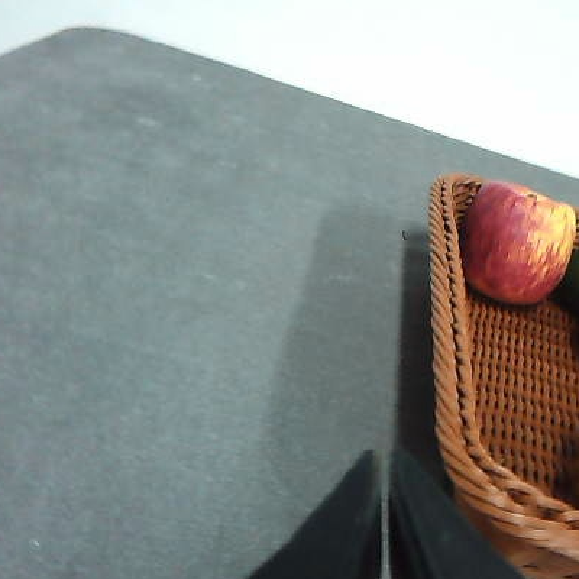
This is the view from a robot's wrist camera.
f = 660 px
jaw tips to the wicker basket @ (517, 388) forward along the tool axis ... 21 centimetres
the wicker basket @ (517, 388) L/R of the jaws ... right
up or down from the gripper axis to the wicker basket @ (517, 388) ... down
